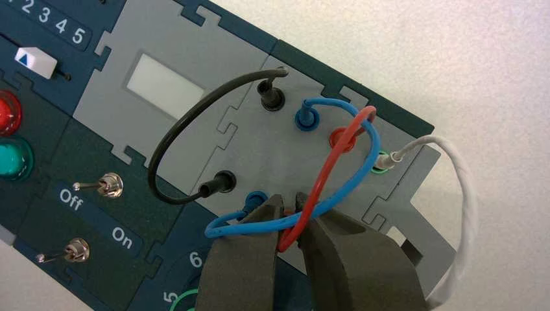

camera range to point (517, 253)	22 cm
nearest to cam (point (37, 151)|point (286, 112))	Point (286, 112)
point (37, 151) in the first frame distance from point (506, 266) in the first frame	37 cm
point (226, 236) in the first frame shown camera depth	9 cm
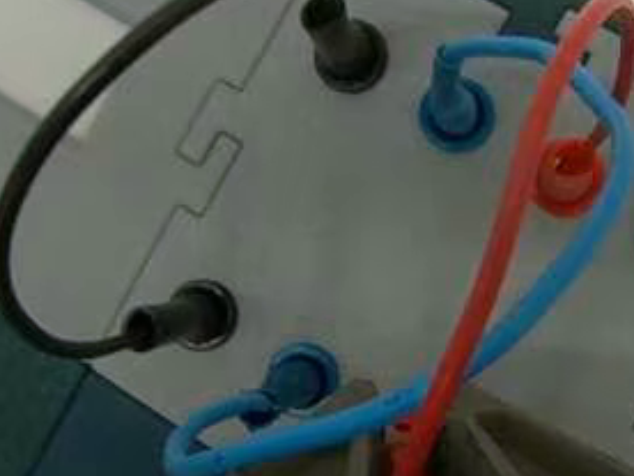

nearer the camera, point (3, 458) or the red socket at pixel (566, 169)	The red socket at pixel (566, 169)
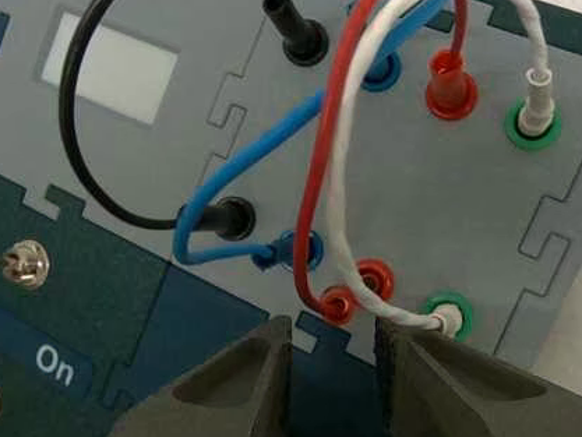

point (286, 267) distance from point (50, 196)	9 cm
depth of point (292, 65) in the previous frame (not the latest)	19 cm
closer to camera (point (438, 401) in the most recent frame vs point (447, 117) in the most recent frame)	Point (438, 401) in the most recent frame
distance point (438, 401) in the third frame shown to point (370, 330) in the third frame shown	7 cm
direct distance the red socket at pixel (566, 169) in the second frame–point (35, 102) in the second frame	11 cm
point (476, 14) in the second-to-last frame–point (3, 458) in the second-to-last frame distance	13 cm
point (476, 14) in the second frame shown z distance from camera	18 cm
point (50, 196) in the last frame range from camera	20 cm
